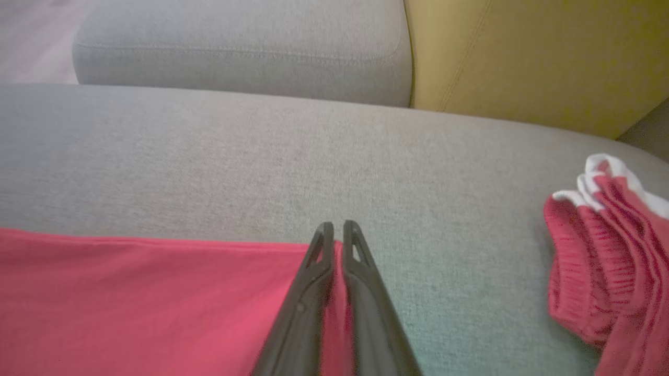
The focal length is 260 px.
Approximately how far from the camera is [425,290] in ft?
0.50

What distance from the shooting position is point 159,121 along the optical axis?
8.78 inches

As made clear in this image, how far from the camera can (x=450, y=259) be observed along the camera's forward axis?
16.3cm

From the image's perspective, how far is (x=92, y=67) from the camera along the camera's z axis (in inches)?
14.74

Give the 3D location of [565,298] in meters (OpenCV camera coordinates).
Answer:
(0.124, 0.048, 0.134)

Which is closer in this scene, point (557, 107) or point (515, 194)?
point (515, 194)

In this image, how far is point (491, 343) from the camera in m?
0.14

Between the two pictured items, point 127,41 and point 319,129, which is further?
point 127,41

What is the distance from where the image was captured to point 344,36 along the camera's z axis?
36.9 cm

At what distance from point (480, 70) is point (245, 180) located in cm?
30.5

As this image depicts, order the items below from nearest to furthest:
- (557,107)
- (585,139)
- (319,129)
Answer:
1. (319,129)
2. (585,139)
3. (557,107)

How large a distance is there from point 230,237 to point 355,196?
0.287 feet

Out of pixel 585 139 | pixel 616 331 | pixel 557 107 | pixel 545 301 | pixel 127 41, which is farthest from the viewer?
pixel 127 41

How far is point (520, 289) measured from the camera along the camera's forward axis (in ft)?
0.51

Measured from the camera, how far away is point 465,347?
137 mm

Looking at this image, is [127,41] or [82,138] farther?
[127,41]

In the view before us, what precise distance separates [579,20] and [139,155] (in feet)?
1.38

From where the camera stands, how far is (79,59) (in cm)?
37.4

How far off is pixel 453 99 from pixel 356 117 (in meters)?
0.19

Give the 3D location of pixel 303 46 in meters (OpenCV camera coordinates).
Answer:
(-0.044, -0.230, 0.360)

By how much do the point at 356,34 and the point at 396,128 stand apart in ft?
0.76

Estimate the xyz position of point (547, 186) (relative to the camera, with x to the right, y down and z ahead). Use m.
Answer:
(0.171, -0.018, 0.203)

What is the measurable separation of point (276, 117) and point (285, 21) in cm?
23.2
